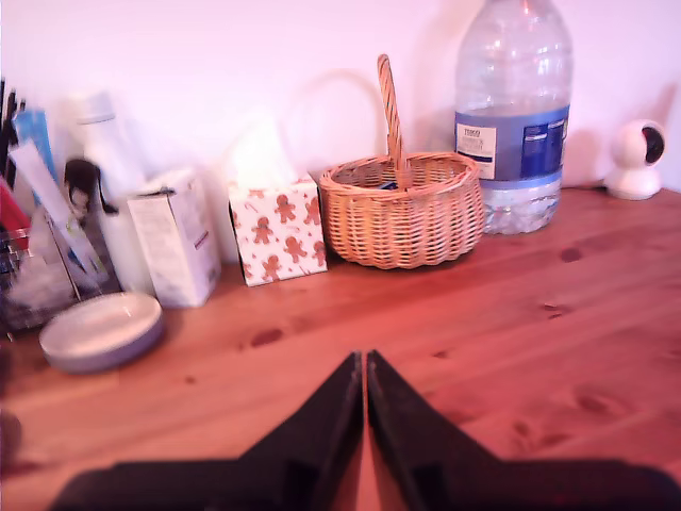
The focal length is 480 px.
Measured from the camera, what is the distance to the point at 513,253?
663 mm

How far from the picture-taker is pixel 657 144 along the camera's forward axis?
75.9cm

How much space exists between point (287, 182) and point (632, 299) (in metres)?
0.430

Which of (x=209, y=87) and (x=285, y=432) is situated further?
(x=209, y=87)

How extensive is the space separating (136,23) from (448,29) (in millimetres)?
414

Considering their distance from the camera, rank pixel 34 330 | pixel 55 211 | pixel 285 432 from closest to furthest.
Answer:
pixel 285 432 < pixel 55 211 < pixel 34 330

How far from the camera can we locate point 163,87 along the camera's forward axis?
0.600 m

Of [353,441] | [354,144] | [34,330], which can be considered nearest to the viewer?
[353,441]

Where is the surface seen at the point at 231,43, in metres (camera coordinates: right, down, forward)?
(-0.146, -0.273, 0.606)

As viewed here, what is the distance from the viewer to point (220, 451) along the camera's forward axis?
0.395 meters

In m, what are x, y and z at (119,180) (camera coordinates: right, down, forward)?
(-0.272, -0.096, 0.576)

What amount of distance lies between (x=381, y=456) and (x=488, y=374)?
1.220ft

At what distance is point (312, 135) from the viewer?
689 millimetres

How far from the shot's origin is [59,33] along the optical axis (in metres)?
0.543

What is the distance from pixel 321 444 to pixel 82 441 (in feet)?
1.394

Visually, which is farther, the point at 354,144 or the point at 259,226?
the point at 354,144

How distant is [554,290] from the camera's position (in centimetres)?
56.7

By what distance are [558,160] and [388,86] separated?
26.2 centimetres

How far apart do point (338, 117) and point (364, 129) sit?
44 mm

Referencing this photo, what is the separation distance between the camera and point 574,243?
0.672 meters

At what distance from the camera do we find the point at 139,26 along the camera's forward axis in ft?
1.857

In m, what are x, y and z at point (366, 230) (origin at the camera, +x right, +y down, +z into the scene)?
(0.023, -0.039, 0.606)

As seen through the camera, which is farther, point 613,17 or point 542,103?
point 613,17
